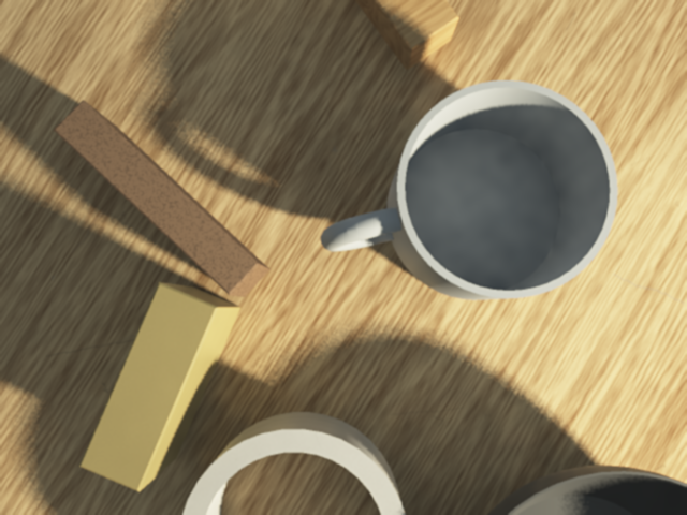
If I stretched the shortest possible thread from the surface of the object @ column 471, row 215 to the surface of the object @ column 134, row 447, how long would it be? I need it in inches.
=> ~1.9 inches
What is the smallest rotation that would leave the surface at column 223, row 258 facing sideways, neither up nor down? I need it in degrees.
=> ~90°
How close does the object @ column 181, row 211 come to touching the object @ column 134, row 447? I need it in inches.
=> ~0.2 inches
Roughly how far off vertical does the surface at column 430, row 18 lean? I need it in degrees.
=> ~90°
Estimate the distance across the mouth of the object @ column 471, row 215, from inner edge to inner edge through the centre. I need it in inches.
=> ~3.1 inches
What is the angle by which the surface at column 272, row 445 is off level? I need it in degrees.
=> ~0°
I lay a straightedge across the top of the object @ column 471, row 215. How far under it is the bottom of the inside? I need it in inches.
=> ~2.5 inches
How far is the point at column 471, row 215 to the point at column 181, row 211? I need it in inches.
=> ~5.3 inches
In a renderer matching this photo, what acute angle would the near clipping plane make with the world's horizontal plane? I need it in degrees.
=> ~4°
